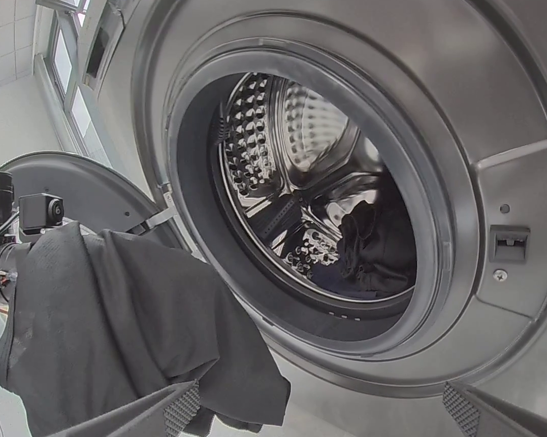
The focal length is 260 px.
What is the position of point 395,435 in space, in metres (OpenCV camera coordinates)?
(0.179, 0.334, 0.295)

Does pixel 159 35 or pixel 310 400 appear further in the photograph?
pixel 310 400

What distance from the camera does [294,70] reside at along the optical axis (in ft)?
0.516

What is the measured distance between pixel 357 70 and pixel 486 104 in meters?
0.071

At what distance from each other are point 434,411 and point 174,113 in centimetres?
43.3

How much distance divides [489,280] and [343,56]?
0.529 feet

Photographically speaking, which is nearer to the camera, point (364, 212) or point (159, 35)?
point (159, 35)

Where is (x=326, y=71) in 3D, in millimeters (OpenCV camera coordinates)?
(29, -87, 145)

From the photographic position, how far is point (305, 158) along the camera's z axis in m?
0.562

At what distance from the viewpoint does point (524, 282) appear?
0.109 meters

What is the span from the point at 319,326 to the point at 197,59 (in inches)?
12.73

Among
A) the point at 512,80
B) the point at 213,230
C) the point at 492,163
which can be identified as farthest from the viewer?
the point at 213,230

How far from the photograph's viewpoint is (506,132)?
3.68 inches

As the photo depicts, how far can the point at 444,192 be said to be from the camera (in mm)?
129

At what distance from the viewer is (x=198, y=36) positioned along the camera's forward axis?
0.200 meters

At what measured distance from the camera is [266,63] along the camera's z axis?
0.551 feet

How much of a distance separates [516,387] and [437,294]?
0.114m

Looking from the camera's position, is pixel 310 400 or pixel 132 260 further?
pixel 310 400

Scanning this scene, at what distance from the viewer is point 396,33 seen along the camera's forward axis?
0.110 metres

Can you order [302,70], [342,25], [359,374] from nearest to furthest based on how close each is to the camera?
[342,25]
[302,70]
[359,374]

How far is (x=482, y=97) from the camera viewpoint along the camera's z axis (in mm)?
95

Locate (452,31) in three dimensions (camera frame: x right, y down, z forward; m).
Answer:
(0.076, -0.089, 0.090)

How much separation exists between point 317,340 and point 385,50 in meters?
0.312
